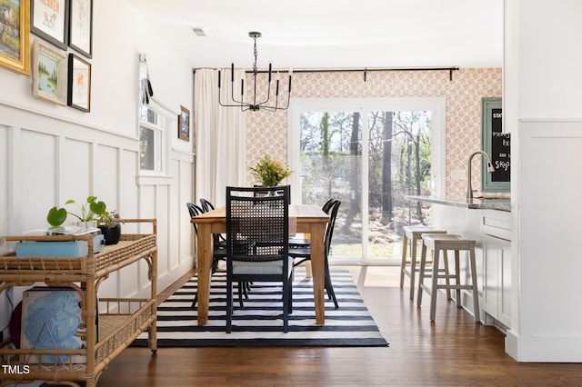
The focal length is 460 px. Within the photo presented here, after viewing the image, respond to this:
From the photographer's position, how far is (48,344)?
2.04m

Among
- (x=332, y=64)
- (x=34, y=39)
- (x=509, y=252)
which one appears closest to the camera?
(x=34, y=39)

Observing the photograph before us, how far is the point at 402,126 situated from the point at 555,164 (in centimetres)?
353

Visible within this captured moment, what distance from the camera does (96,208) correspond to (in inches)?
93.4

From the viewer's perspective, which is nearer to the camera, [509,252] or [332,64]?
[509,252]

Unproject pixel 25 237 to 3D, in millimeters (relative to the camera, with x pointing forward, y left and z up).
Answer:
(1929, 1104, -183)

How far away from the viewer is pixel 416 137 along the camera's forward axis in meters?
6.16

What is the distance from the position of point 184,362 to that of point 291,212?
1654mm

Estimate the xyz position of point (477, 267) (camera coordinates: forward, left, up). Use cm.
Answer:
(360, -145, -57)

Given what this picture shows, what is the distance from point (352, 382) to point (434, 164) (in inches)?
167

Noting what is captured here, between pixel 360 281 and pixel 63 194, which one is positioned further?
pixel 360 281

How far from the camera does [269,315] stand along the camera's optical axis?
364 centimetres

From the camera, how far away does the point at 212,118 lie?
6.07m

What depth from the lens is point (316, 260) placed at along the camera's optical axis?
3.37 m

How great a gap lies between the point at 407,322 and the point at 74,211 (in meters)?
2.46

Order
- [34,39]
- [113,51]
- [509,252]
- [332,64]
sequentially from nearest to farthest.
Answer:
1. [34,39]
2. [509,252]
3. [113,51]
4. [332,64]

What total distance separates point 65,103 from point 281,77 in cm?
374

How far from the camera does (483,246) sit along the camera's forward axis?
346 centimetres

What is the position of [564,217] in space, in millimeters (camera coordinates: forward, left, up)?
(2715, -1597, -141)

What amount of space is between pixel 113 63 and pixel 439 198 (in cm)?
314

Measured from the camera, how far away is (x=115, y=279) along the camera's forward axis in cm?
346

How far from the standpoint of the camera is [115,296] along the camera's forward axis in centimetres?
346

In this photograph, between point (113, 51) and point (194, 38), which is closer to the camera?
point (113, 51)
